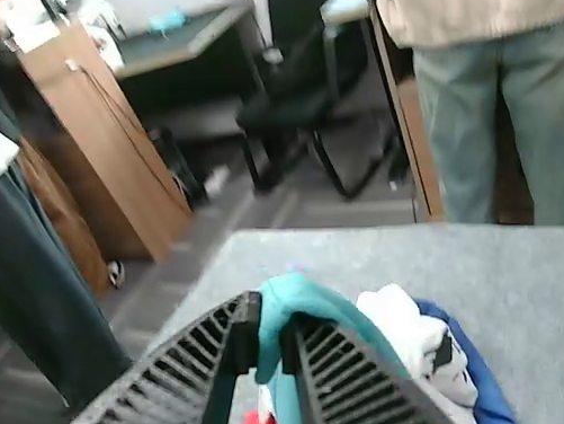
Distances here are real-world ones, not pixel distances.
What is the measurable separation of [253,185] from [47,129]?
3.166 feet

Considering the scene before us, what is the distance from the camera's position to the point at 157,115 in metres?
2.60

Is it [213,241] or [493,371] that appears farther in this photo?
[213,241]

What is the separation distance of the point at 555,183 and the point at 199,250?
59.46 inches

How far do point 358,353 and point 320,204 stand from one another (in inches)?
82.95

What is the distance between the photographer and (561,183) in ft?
3.60

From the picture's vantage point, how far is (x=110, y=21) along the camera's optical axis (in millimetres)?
2516

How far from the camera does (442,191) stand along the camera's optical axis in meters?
1.23

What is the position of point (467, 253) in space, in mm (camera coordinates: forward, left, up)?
(619, -226, -50)

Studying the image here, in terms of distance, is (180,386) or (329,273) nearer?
(180,386)

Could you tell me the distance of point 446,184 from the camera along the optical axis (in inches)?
47.18

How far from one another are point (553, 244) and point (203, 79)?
204.9 centimetres

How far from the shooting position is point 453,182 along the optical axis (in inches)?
46.39

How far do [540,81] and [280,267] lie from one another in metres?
0.65

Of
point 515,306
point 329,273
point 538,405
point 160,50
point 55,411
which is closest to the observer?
point 538,405

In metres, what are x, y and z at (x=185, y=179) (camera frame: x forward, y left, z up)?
(2.508, 0.473, 0.157)

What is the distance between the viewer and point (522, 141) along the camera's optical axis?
43.04 inches

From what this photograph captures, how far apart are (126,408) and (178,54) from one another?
214.4cm

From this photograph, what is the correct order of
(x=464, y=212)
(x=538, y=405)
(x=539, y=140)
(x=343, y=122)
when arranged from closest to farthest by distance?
(x=538, y=405), (x=539, y=140), (x=464, y=212), (x=343, y=122)

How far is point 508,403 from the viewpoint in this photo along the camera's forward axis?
0.45m

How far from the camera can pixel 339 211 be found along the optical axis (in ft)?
6.93

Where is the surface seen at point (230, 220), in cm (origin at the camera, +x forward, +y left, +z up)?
(236.7, 24.0, -3.9)

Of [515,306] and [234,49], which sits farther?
[234,49]
